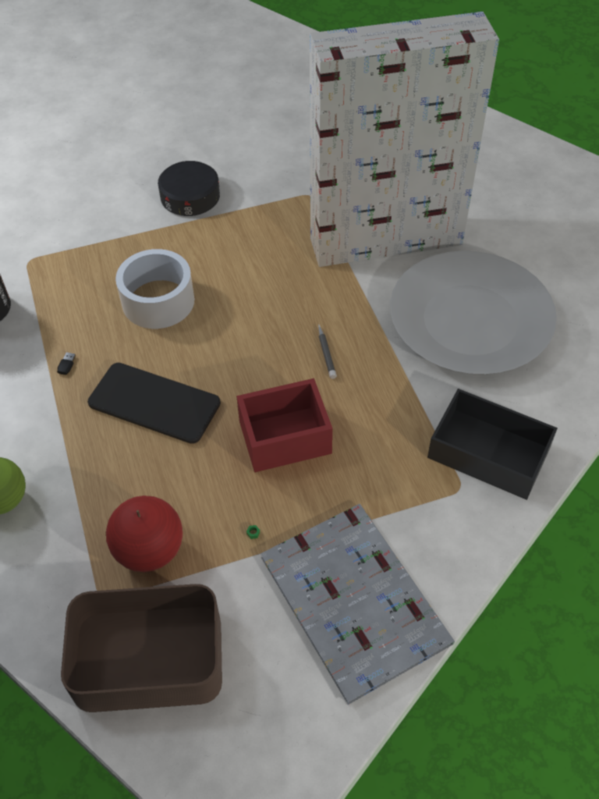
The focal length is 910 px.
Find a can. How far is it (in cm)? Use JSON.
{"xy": [189, 188], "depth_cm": 126.2}
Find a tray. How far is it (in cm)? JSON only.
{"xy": [491, 443], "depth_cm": 104.2}
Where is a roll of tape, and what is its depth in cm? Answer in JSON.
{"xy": [151, 271], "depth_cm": 119.1}
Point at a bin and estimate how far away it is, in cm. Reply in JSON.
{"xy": [143, 648], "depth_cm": 90.3}
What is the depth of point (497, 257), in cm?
119.2
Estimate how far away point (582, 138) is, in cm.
258.6
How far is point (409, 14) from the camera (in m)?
2.976
